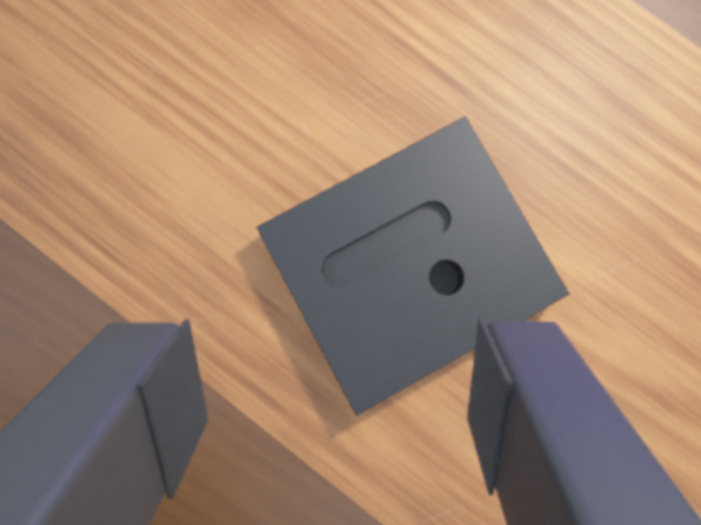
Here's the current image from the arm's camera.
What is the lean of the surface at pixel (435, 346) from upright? 90 degrees
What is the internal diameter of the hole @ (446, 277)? 0.02 meters
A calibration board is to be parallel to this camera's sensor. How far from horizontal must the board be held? 5 degrees
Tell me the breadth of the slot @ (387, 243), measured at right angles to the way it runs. 0.02 meters
